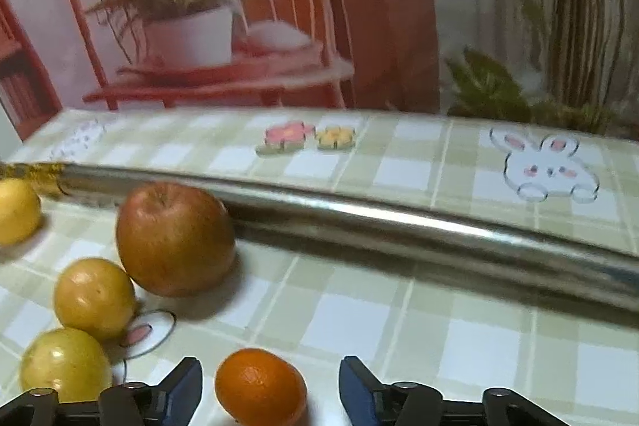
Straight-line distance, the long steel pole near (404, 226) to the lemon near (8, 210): 0.303 m.
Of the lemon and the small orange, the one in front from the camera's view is the small orange.
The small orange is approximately 0.037 m in width.
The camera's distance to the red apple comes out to 0.211 m.
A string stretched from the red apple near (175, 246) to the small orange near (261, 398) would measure 0.095 m.
